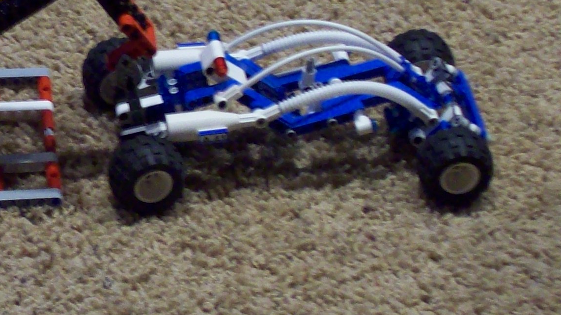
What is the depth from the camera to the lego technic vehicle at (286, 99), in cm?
158.6
